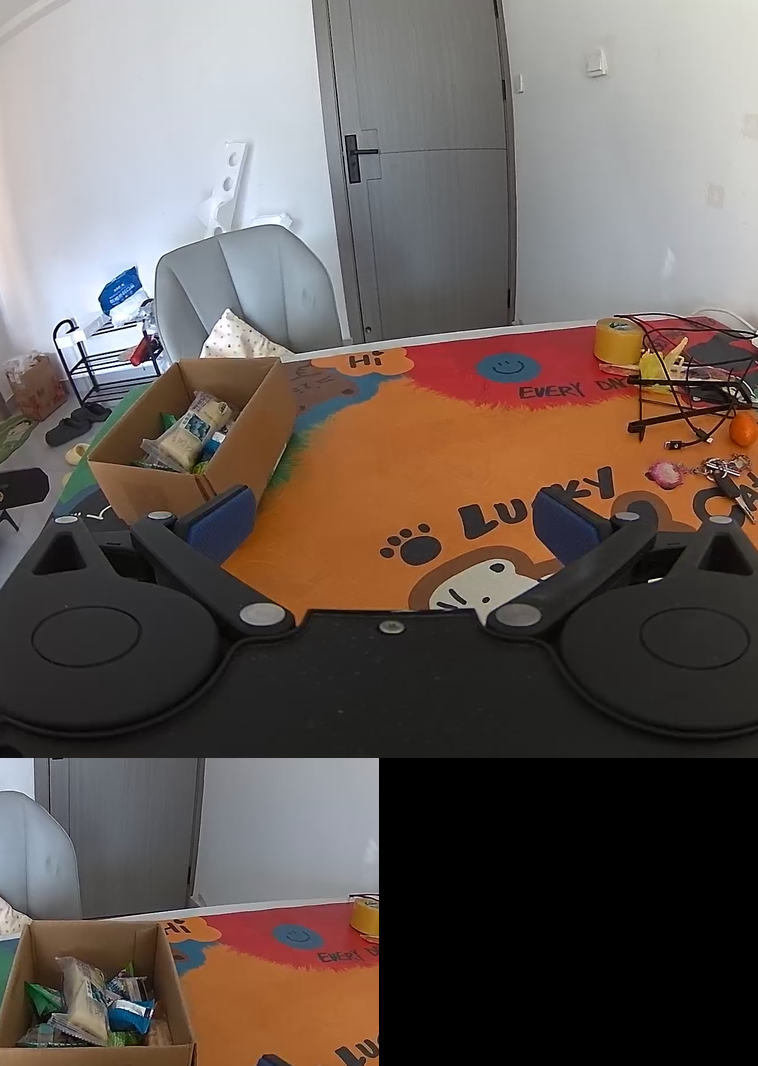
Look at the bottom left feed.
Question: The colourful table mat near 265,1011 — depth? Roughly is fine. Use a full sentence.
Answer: The colourful table mat near 265,1011 lies at roughly 20 inches from the camera.

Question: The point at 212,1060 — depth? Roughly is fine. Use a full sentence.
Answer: The point at 212,1060 lies at roughly 17 inches from the camera.

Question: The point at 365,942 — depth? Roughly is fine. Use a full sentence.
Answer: The point at 365,942 lies at roughly 29 inches from the camera.

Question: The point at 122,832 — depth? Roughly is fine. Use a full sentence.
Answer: The point at 122,832 lies at roughly 84 inches from the camera.

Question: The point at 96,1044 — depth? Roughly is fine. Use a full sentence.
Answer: The point at 96,1044 lies at roughly 14 inches from the camera.

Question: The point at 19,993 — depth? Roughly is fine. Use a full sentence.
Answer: The point at 19,993 lies at roughly 14 inches from the camera.

